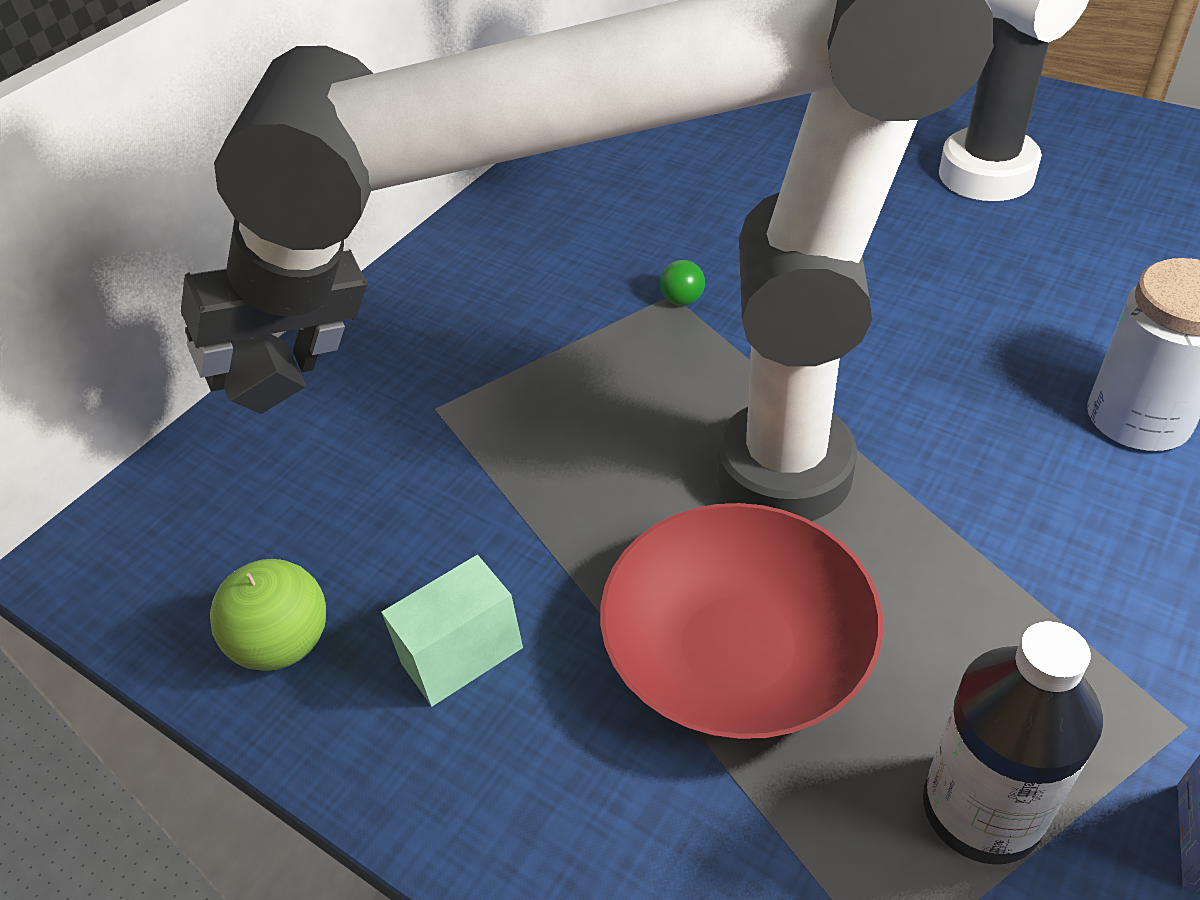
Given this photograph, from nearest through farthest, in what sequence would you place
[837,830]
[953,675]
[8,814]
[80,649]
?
[837,830]
[953,675]
[80,649]
[8,814]

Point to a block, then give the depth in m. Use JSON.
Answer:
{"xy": [262, 373], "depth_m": 0.721}

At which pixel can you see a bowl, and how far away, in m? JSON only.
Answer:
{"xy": [741, 621], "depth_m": 0.697}

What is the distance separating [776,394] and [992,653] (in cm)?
23.0

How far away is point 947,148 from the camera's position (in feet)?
3.343

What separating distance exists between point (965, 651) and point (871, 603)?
0.246 ft

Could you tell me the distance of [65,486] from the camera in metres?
0.809

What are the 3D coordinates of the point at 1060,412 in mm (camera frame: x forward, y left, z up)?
(814, -360, 29)

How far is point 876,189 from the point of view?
1.887ft

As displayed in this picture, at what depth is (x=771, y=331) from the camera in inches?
24.93

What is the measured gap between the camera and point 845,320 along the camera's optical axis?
623 mm

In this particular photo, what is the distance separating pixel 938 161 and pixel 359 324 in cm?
60.4

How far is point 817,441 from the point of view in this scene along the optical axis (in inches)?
28.59

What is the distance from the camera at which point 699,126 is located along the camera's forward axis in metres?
1.143

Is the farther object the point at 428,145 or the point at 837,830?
the point at 837,830

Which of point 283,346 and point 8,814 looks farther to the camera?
point 8,814

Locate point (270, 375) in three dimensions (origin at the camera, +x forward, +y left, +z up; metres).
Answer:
(0.720, 0.228, 0.051)

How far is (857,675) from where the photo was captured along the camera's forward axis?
63.1 cm

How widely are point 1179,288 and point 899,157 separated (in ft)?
0.906
